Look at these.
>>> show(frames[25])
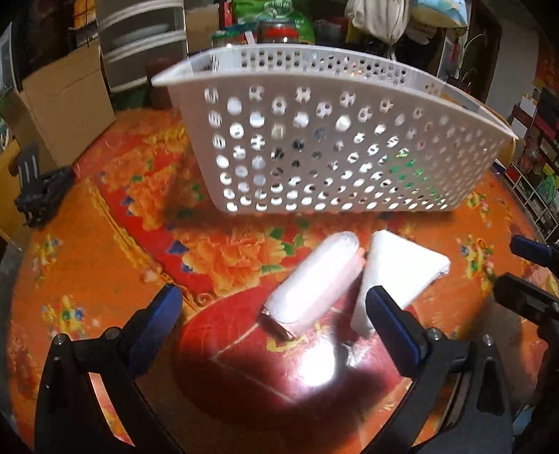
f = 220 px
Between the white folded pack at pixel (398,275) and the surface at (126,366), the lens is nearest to the surface at (126,366).
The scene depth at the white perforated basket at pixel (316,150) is 12 centimetres.
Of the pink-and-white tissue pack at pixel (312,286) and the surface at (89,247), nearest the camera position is the pink-and-white tissue pack at pixel (312,286).
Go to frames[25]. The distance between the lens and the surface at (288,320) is 11 centimetres.
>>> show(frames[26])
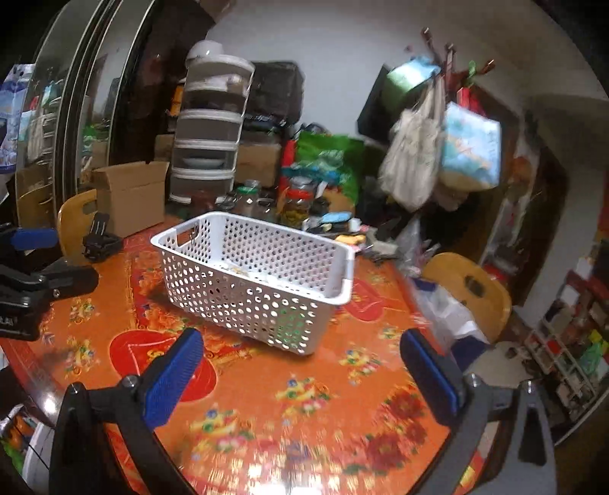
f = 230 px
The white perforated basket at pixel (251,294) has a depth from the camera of 29 centimetres.
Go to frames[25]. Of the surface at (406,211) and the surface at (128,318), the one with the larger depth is the surface at (406,211).
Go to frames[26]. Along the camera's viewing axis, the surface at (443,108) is 67 centimetres out.
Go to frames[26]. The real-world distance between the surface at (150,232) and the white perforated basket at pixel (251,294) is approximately 51 centimetres.
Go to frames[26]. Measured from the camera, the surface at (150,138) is 99 centimetres away.
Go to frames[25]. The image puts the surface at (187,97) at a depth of 9 centimetres.
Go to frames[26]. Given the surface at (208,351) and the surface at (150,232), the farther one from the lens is the surface at (150,232).
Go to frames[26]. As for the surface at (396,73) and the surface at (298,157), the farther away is the surface at (298,157).
